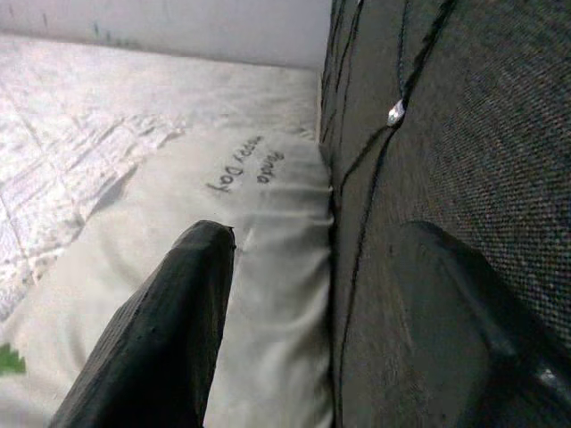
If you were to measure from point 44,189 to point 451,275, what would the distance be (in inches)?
30.12

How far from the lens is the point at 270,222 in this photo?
0.40m

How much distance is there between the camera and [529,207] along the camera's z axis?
8.6cm

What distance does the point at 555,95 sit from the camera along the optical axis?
0.08 meters

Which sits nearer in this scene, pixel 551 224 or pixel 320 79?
pixel 551 224

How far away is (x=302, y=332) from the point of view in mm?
308

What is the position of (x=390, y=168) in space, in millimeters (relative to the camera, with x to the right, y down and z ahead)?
(59, -25, 208)

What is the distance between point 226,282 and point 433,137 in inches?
4.18

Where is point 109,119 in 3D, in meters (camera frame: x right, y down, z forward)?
(-0.438, -0.228, 0.894)

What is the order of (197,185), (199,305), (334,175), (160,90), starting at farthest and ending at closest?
(160,90)
(334,175)
(197,185)
(199,305)

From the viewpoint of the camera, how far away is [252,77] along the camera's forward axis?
46.07 inches

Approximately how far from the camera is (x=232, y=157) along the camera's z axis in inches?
18.68

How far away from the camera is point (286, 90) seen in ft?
3.62

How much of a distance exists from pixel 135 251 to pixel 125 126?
2.070ft

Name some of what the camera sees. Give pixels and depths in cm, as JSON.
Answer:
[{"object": "pillow", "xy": [258, 232], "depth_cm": 37.9}, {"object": "headboard", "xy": [464, 134], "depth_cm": 12.4}]

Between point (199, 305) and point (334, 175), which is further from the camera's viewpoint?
point (334, 175)

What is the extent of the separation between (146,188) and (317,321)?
24.8 centimetres

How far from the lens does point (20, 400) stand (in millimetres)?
259
